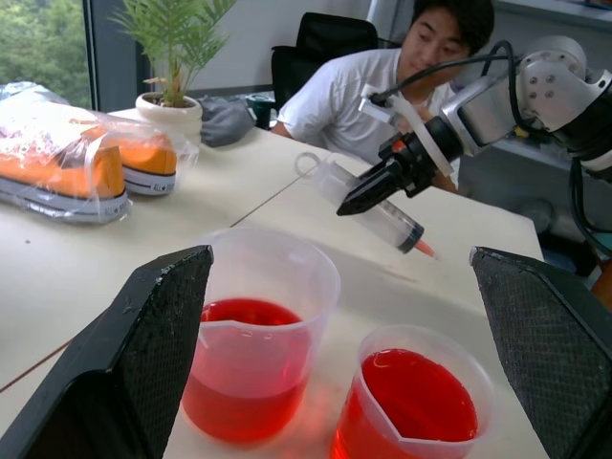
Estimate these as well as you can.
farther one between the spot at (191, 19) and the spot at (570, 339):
The spot at (191, 19)
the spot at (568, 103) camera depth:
29.7 centimeters
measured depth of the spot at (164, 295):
7.1 centimeters
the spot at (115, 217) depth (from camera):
38.8 centimeters
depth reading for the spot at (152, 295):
6.8 centimeters
